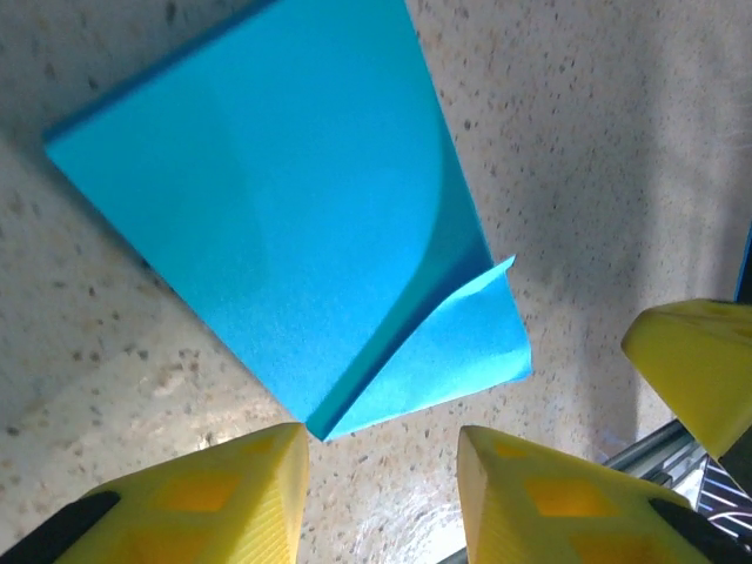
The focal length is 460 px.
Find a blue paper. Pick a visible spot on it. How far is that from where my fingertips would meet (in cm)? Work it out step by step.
Where the fingertips would meet: at (382, 449), depth ≈ 9.3 cm
Blue paper: at (277, 167), depth ≈ 11.0 cm
Ahead = object depth - fingertip depth = 11.0 - 9.3 = 1.7 cm
Right of the fingertips ≈ -2.5 cm
Down from the fingertips ≈ -6.2 cm
Straight-line distance = sqrt(ahead^2 + right^2 + down^2) = sqrt(1.7^2 + (-2.5)^2 + (-6.2)^2) = 6.9 cm
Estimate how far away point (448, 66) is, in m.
0.154
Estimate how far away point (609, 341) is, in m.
0.297
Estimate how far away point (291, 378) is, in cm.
12.7
